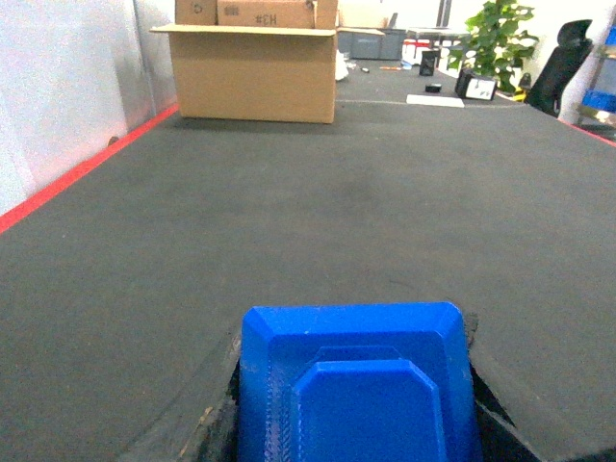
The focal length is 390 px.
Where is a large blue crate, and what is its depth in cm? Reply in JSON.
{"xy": [360, 382], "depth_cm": 6.6}
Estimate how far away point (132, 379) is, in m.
0.351
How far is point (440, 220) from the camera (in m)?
0.637
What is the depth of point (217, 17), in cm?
105.7
